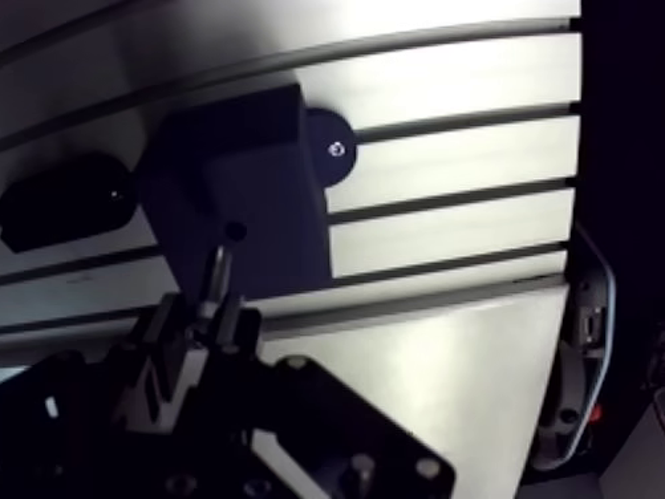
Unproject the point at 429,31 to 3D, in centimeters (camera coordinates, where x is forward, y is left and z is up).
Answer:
(24.2, -5.1, 11.2)

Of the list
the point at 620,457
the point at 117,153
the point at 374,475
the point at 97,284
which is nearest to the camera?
the point at 374,475

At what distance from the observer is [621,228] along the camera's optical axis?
4.754 ft

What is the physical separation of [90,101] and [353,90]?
0.14m

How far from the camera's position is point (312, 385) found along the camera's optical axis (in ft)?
0.39

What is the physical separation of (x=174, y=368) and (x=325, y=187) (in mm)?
149

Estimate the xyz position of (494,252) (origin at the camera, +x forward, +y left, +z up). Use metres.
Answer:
(0.329, -0.108, -0.002)

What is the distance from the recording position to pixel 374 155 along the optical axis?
0.917 ft

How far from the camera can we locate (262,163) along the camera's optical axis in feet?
0.67

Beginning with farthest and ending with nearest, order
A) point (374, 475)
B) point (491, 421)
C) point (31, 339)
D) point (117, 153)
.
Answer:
point (491, 421)
point (31, 339)
point (117, 153)
point (374, 475)

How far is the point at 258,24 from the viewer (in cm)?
23.1

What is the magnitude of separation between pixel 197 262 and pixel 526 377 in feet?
0.96

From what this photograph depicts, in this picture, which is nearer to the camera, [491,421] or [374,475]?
[374,475]

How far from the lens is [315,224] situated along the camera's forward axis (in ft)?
0.73

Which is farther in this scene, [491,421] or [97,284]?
[491,421]

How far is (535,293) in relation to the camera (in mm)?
335

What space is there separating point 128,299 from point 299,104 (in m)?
0.20

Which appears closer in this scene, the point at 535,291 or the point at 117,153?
the point at 117,153

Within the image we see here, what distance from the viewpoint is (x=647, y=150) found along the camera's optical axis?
1.28 meters

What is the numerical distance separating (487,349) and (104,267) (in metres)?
0.28

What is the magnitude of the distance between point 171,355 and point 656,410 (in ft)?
7.12

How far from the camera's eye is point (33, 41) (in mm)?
228

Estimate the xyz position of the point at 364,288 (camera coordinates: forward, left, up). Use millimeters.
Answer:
(340, -21, -26)
